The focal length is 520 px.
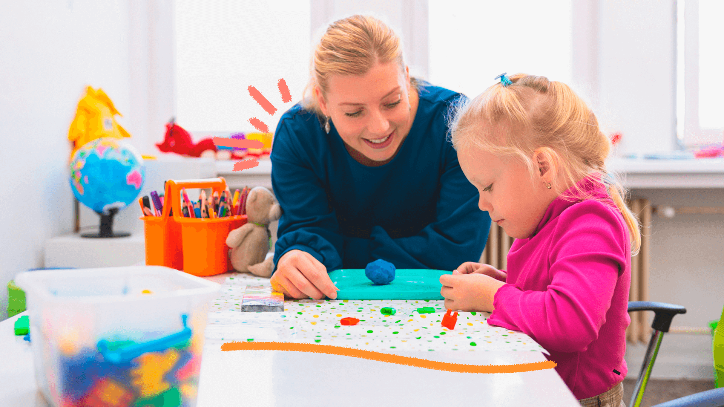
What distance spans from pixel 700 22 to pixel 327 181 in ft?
6.25

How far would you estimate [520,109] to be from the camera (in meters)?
0.73

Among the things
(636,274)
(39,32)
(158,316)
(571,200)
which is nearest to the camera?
(158,316)

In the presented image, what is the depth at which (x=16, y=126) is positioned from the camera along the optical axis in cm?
130

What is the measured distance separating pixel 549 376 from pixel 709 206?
1.96 metres

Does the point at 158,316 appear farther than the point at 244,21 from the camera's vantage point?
No

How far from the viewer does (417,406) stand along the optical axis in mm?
435

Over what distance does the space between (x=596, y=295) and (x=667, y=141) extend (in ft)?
6.24

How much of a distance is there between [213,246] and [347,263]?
0.91ft

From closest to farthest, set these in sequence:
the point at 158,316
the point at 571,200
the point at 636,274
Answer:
the point at 158,316 → the point at 571,200 → the point at 636,274

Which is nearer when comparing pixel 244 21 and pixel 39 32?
pixel 39 32

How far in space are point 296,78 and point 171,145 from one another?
0.63 meters

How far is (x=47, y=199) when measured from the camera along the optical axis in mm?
1459

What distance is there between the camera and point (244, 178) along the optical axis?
1952mm

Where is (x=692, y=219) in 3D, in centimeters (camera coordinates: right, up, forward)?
(132, -7, 207)

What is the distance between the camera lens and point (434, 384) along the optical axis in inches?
18.8

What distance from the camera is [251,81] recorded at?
89.4 inches

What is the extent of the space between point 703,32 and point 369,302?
212cm

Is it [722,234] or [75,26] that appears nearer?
[75,26]

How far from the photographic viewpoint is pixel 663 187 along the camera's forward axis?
6.14 feet

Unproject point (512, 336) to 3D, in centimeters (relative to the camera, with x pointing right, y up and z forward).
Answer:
(18, -16, 61)

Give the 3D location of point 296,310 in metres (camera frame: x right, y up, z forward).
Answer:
(-0.09, -0.15, 0.73)

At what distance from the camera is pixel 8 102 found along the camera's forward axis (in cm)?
126
